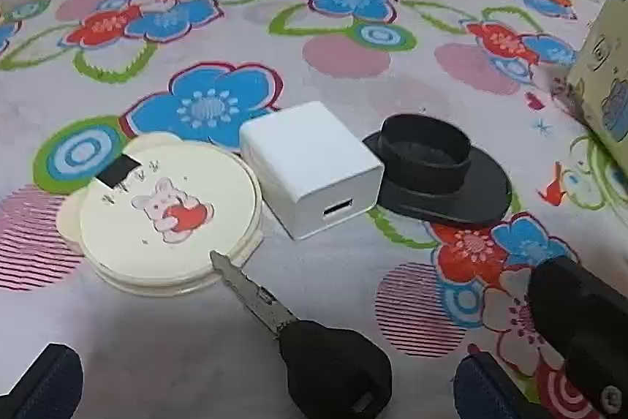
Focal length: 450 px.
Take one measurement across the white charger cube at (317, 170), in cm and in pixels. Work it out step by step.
Actual size ≈ 5.0 cm
Endpoints: (286, 109), (342, 220)
Size in pixels = sqrt((342 - 286)^2 + (220 - 109)^2) = 124 px
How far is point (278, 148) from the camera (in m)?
0.166
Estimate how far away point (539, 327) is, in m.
0.084
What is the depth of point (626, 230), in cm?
16.5
